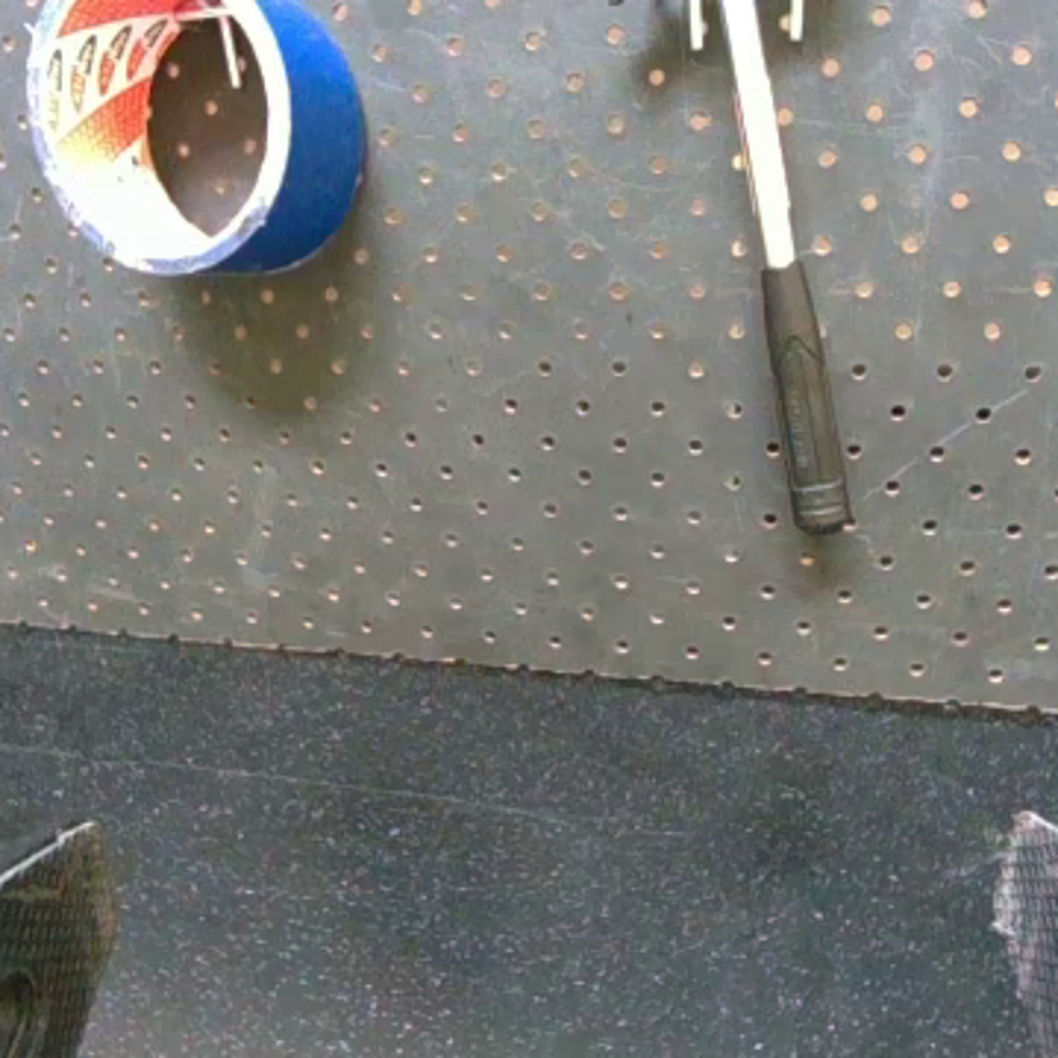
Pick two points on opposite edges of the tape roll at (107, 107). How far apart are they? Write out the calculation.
Actual span: about 9.9 cm
Edge pixels: (36, 136), (362, 136)
Span in pixels = 362 - 36 = 326 px
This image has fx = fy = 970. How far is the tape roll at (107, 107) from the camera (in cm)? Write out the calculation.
Depth = focal length * actual span / span in pixels = 970 * 9.9 / 326 = 29.5 cm
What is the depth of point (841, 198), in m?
0.290
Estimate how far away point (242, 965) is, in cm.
27.2
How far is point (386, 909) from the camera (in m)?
0.285
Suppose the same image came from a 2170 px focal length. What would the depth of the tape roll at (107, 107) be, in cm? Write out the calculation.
Depth = focal length * actual span / span in pixels = 2170 * 9.9 / 326 = 65.9 cm
